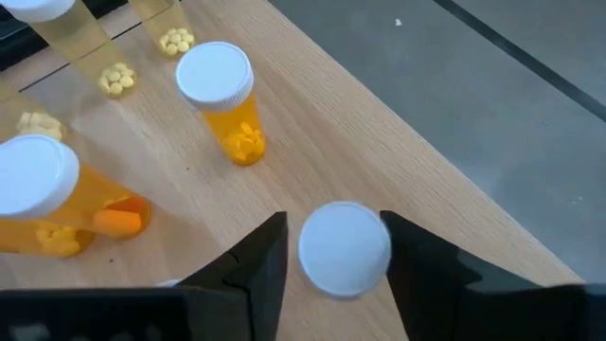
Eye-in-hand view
Input: A bar sliding in from the left side of the image would reach which one last, the yellow medicine bottle at pixel column 213, row 74 or the white cap at pixel column 39, row 161?
Output: the yellow medicine bottle
Input: A scan reads the image's pixels row by row starting from the top. Which does it reach first, the white cap at pixel column 39, row 161 or the yellow medicine bottle at pixel column 213, row 74?
Output: the yellow medicine bottle
Input: If paint floods the photo upward from the bottom, does the yellow medicine bottle at pixel column 213, row 74 stay clear of it longer than the white cap at pixel column 39, row 161?
Output: yes
Input: Counting items across the picture from one side, which side, right or left, should you count from for the white cap at pixel column 39, row 161 to be counted before the yellow medicine bottle at pixel column 213, row 74?
Output: left
